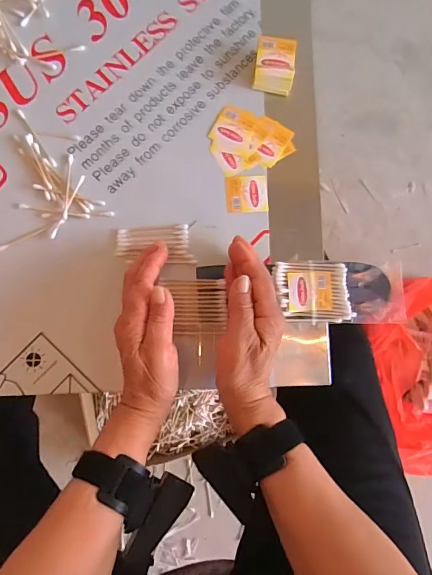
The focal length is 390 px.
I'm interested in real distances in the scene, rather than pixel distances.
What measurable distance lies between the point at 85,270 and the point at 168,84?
0.218 meters

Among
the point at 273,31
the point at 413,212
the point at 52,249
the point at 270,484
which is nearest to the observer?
the point at 270,484

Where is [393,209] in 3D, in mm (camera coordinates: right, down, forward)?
(412, -182, 911)

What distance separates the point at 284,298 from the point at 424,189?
2.328 feet

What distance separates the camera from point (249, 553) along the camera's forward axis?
0.396 meters

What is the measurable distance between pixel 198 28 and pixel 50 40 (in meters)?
0.158

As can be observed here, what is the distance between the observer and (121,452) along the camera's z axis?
0.985 feet

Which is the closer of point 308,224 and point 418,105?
point 308,224

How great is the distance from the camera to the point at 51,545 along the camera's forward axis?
0.258m

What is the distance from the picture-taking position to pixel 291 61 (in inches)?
16.05

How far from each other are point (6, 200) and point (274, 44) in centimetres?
31.8

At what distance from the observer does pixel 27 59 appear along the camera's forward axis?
0.413 m

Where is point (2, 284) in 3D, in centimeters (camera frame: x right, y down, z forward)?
(-21.2, -0.3, 39.1)

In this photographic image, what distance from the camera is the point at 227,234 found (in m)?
0.408

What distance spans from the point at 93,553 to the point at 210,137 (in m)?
0.381

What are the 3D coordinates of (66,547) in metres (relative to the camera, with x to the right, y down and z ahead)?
(-0.098, 0.170, 0.257)

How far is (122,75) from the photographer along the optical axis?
0.419 m

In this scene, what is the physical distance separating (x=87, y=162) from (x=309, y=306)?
0.271 metres

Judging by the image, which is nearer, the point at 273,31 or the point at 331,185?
the point at 273,31

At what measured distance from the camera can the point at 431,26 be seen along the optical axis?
96.0cm

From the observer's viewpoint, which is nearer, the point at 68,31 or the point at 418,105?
the point at 68,31

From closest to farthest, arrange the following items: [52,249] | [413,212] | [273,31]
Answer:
[52,249]
[273,31]
[413,212]

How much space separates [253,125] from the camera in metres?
0.422
